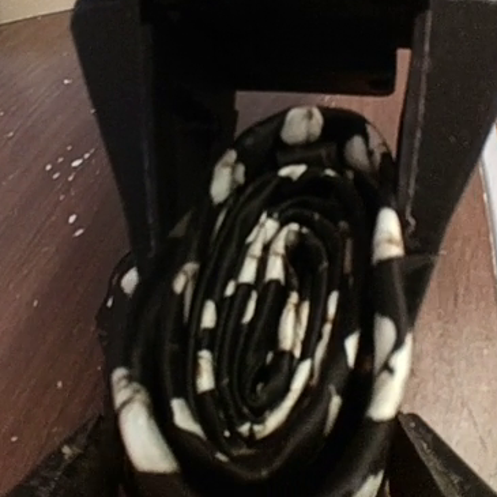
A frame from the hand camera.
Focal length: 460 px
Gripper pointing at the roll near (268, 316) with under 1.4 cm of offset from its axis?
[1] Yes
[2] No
[2]
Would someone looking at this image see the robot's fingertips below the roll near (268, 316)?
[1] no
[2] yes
[2]
